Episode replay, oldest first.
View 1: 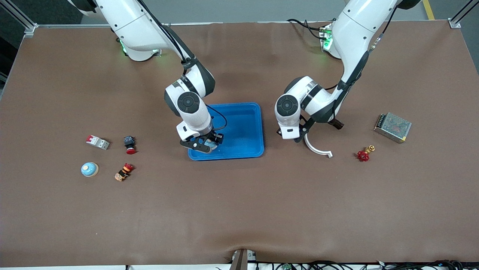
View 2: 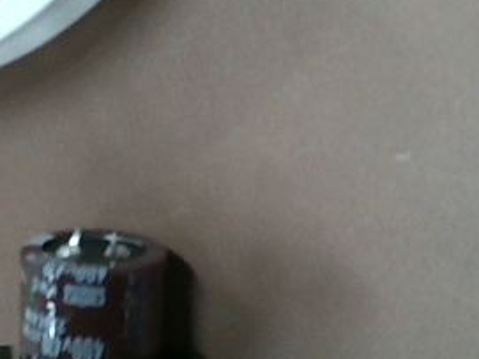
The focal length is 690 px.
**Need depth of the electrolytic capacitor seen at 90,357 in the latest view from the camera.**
The distance between the lens and the electrolytic capacitor seen at 90,357 in the latest view is 0.125 metres.

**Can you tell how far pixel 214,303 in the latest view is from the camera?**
From where the picture was taken, pixel 214,303 in the latest view is about 0.154 metres away.

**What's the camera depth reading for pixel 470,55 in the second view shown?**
Pixel 470,55 in the second view shown is at a depth of 0.138 metres.

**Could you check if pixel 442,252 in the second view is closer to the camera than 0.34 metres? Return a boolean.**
true

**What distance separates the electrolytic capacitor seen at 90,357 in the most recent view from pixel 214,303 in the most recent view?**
distance from the electrolytic capacitor seen at 90,357 in the most recent view to pixel 214,303 in the most recent view is roughly 0.036 metres

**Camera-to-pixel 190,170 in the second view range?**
From the look of it, pixel 190,170 in the second view is 0.149 metres from the camera.

